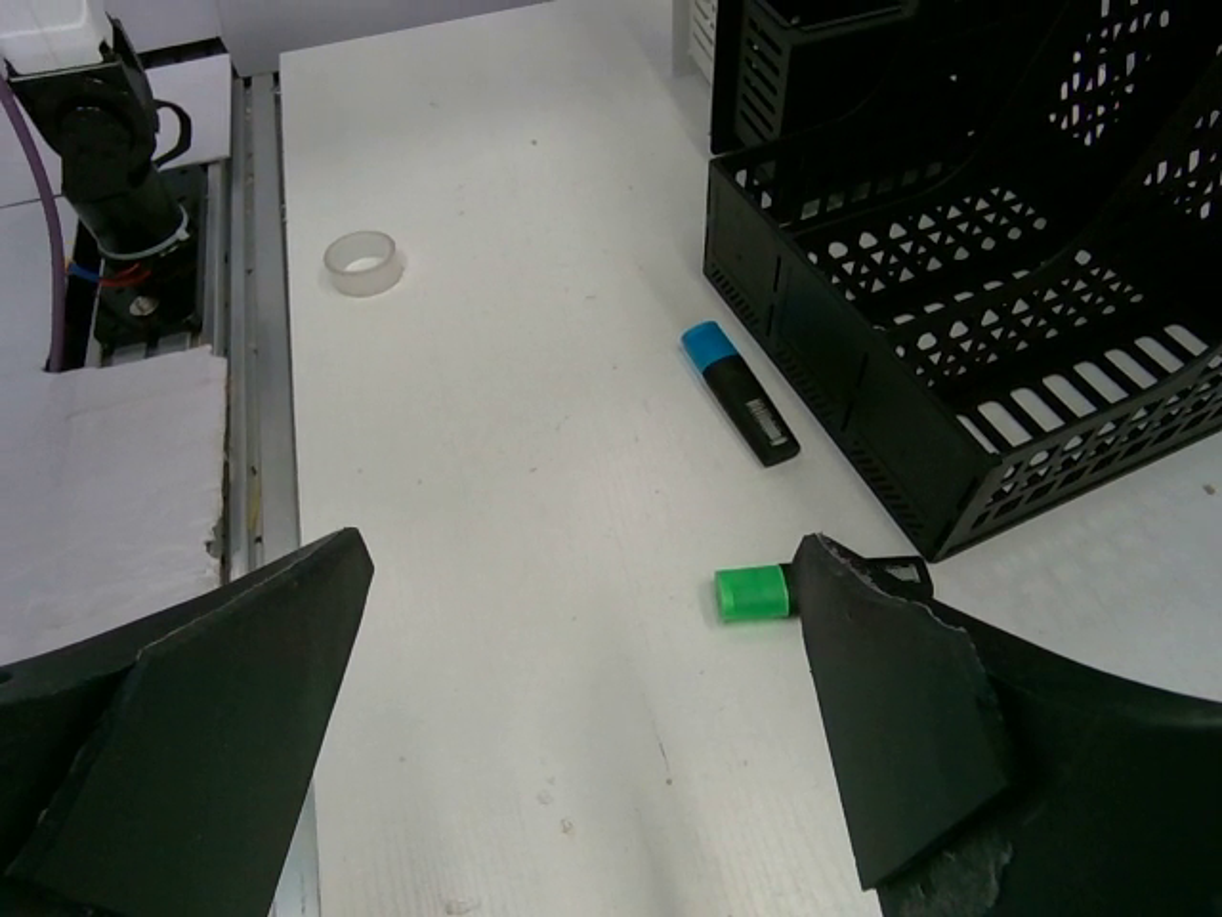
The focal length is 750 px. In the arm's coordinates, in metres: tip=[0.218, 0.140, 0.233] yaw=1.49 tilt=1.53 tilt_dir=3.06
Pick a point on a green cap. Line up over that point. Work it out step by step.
Green cap: at (753, 593)
Where the gripper would land: (609, 810)
Error right in the picture ≈ 0.070 m
Error up in the picture ≈ 0.094 m
Picture right, in the arm's axes = (cos(yaw), sin(yaw)) = (cos(1.49), sin(1.49)) = (0.081, 0.997)
Picture up, in the arm's axes = (-sin(yaw), cos(yaw)) = (-0.997, 0.081)
Move = error right × picture right + error up × picture up = 0.070 × (0.081, 0.997) + 0.094 × (-0.997, 0.081) = (-0.088, 0.077) m
Goal = tip + move = (0.218, 0.140) + (-0.088, 0.077) = (0.130, 0.217) m
Distance to move = √((-0.088)² + 0.077²) = 0.117 m
Lined up before moving (within 0.02 m)? 0.117 ≥ 0.02, so no
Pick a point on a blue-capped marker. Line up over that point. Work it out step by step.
Blue-capped marker: at (728, 373)
Where the gripper would land: (609, 810)
Error right in the picture ≈ 0.069 m
Error up in the picture ≈ 0.236 m
Picture right, in the arm's axes = (cos(yaw), sin(yaw)) = (cos(1.49), sin(1.49)) = (0.081, 0.997)
Picture up, in the arm's axes = (-sin(yaw), cos(yaw)) = (-0.997, 0.081)
Move = error right × picture right + error up × picture up = 0.069 × (0.081, 0.997) + 0.236 × (-0.997, 0.081) = (-0.230, 0.088) m
Goal = tip + move = (0.218, 0.140) + (-0.230, 0.088) = (-0.012, 0.228) m
Distance to move = √((-0.230)² + 0.088²) = 0.246 m
Lined up before moving (within 0.02 m)? 0.246 ≥ 0.02, so no
